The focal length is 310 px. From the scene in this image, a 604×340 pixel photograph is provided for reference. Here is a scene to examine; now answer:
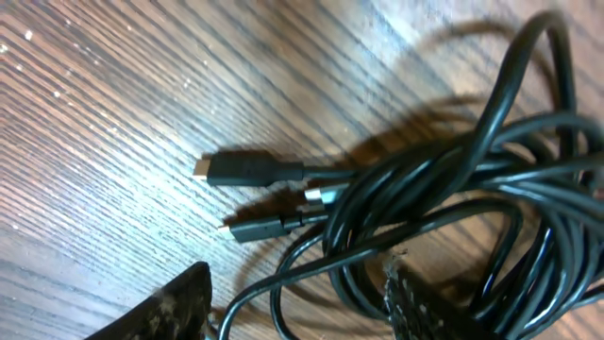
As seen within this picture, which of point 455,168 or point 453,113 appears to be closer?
point 455,168

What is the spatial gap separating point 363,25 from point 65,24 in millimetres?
100

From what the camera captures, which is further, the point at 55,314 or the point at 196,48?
the point at 55,314

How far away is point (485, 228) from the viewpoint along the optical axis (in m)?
0.129

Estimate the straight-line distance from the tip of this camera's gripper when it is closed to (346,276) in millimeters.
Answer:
24

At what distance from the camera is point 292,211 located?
0.415 feet

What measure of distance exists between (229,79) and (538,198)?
108mm

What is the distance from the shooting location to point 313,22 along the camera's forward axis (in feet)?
0.332

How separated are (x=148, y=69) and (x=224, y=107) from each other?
2.9 cm

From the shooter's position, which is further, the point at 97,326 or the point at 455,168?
the point at 97,326

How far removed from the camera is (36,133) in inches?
4.54

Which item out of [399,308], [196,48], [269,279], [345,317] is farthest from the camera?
[345,317]

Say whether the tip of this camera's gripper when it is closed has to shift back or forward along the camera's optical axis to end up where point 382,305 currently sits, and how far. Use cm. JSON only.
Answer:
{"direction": "forward", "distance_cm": 2.8}

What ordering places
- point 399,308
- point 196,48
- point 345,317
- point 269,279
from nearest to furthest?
point 399,308 < point 196,48 < point 269,279 < point 345,317

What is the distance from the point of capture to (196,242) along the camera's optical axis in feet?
0.434

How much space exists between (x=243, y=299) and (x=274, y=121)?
0.077m

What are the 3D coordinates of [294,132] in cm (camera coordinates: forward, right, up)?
(11.5, -0.3, 1.4)

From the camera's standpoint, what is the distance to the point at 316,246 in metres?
0.132

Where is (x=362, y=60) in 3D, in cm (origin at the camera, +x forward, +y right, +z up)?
(10.5, 2.1, 3.8)

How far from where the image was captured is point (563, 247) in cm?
10.3

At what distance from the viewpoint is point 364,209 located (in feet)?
0.345

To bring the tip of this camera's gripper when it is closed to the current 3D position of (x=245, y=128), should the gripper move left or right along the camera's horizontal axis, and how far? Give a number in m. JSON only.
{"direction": "left", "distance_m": 0.020}

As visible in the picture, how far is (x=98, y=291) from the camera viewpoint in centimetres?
14.3

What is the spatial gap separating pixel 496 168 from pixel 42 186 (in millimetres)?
169

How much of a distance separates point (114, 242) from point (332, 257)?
3.78 inches

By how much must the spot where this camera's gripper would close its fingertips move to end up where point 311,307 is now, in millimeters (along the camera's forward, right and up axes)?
(50, 5, -31)

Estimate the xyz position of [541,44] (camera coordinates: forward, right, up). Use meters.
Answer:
(0.103, 0.081, 0.043)
